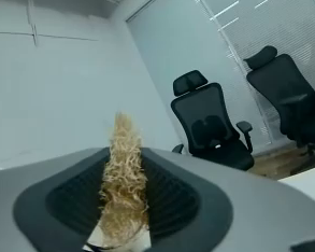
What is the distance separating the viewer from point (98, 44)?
1.859 m

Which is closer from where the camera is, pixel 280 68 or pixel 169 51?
pixel 280 68

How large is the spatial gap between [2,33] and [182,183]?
5.940 ft

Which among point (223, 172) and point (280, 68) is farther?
point (280, 68)

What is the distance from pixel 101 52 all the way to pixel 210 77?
1.425 metres

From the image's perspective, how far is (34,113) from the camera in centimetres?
113.0

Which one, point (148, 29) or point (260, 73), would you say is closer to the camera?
point (260, 73)

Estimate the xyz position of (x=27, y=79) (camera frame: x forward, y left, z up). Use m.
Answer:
(1.098, 1.120, 0.324)

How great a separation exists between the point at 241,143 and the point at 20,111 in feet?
6.023

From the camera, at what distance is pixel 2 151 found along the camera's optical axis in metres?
0.900

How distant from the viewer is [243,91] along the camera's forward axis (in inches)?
69.71

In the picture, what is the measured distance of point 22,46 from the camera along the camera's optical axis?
3.499ft

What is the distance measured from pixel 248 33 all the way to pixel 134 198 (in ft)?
6.538

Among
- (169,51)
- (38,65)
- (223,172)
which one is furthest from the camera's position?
(169,51)

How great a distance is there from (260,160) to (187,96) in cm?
115.3

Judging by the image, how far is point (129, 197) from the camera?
0.113m

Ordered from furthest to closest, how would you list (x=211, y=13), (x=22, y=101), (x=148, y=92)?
1. (x=148, y=92)
2. (x=211, y=13)
3. (x=22, y=101)

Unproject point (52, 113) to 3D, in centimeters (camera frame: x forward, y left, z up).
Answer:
(125.6, 91.0, 5.9)

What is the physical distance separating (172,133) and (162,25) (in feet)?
4.858

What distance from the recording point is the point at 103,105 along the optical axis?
173.3 cm

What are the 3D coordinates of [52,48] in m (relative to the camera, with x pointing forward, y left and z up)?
(1.317, 1.090, 0.737)

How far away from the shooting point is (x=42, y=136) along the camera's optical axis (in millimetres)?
1162

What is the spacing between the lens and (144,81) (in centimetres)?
225.9
